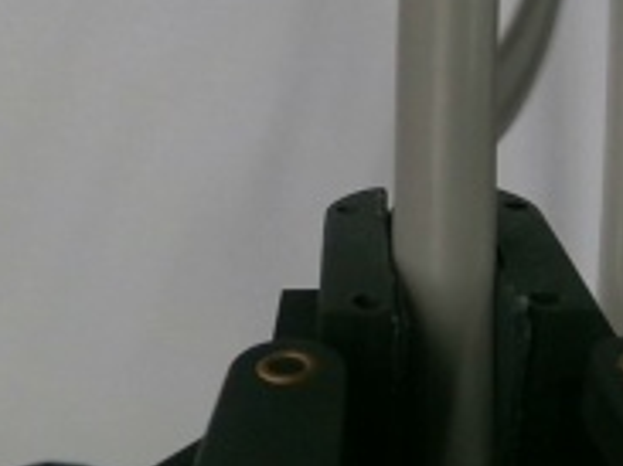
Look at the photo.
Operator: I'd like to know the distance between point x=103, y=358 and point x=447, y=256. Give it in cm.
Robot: 18.0 cm
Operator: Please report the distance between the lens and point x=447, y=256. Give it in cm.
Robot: 8.4 cm
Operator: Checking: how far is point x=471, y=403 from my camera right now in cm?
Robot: 8.3 cm
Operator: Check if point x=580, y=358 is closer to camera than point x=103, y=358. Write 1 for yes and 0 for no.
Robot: 1
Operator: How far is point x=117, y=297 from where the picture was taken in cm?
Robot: 24.6 cm
